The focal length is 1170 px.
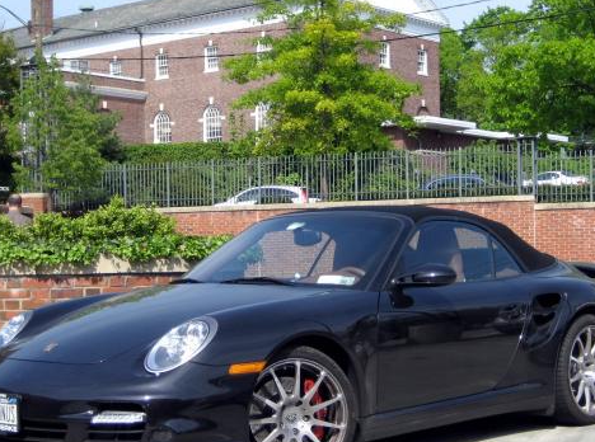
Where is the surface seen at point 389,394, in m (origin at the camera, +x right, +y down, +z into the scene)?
(0.51, 0.95, 6.40)

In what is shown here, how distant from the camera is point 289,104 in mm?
35532

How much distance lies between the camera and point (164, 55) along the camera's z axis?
60.8m

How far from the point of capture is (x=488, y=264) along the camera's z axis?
7.40m

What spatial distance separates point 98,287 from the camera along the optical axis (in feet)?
27.3

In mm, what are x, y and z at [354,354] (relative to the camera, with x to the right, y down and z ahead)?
(303, 718, 6236)

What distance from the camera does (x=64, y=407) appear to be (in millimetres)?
5590

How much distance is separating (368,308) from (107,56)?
5928cm

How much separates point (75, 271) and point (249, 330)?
9.11 ft

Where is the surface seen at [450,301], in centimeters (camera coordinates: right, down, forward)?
(90, 47, 686)

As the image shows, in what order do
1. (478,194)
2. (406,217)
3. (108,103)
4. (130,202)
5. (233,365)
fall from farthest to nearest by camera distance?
(108,103) > (130,202) > (478,194) > (406,217) > (233,365)

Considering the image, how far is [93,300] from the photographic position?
703cm

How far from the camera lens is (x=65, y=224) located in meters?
11.4

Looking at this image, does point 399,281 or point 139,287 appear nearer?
point 399,281

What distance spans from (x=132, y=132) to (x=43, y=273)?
2059 inches

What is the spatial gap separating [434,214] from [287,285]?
1.17 m

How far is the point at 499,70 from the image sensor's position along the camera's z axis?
41601 mm

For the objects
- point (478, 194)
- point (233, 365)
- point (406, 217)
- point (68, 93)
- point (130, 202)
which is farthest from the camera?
point (68, 93)

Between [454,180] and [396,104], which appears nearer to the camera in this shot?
[454,180]

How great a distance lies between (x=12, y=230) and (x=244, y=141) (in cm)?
2987

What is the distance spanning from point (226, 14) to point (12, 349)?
53.0 meters

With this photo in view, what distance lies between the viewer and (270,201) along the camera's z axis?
30.7 m

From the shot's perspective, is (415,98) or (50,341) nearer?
(50,341)
